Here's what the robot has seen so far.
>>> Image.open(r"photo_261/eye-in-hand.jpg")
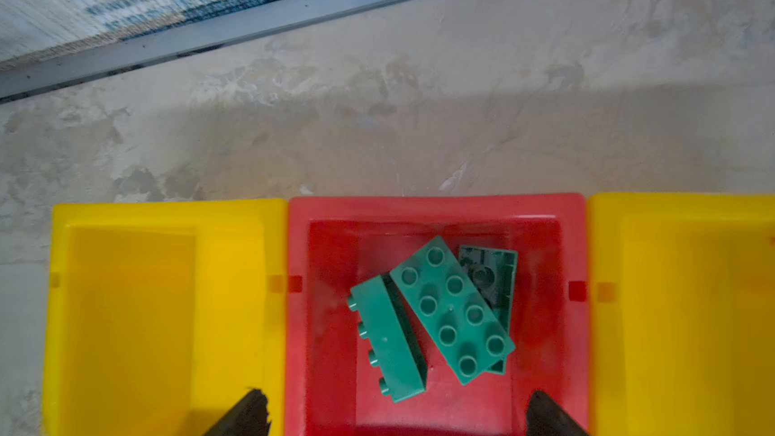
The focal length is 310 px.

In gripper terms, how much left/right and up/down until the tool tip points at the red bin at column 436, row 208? Right: 1.8 cm / up: 4.4 cm
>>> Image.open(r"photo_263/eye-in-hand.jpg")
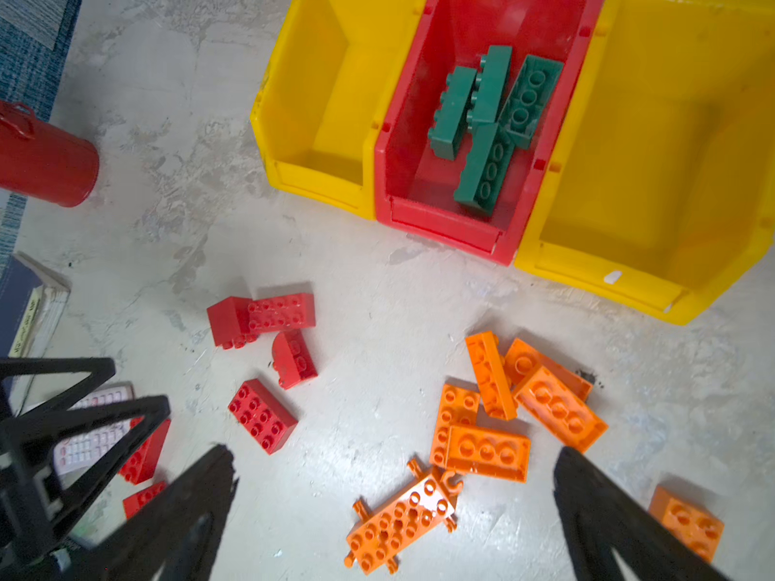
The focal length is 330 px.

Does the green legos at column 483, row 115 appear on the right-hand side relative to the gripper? Yes
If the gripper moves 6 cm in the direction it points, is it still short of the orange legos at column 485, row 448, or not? Yes
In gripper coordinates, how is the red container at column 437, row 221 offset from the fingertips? Right: 3.8 cm / up: 1.1 cm / forward: 19.7 cm
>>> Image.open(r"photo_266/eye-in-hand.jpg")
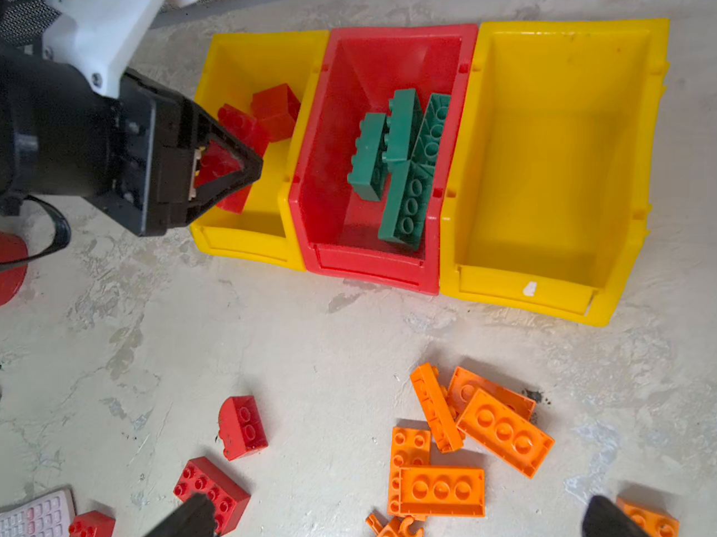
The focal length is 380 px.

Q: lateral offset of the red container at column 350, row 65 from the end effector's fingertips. Left: 3.6 cm
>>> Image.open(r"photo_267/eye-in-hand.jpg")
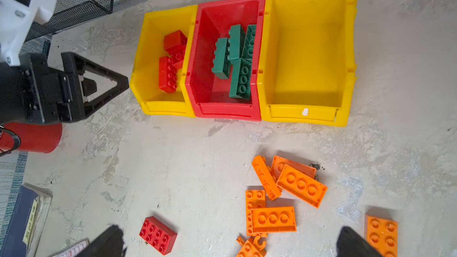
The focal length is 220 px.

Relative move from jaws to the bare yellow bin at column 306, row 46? Right: 13.4 cm / up: 2.5 cm / forward: 32.2 cm
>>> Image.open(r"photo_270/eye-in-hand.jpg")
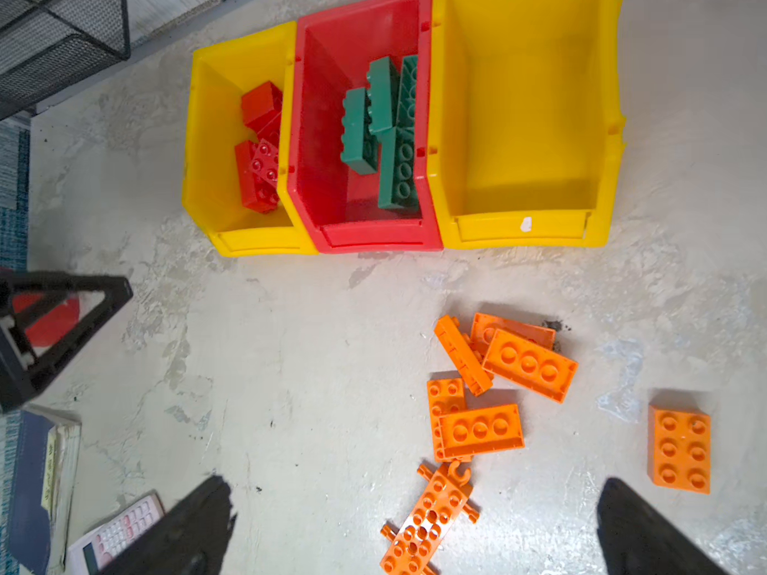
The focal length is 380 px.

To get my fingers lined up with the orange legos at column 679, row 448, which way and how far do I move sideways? Right: 17.9 cm
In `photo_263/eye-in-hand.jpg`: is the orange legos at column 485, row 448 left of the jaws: No
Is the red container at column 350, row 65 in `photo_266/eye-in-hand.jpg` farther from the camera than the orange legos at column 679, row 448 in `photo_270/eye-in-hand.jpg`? Yes
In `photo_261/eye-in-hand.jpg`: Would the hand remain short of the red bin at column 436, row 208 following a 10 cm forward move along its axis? No
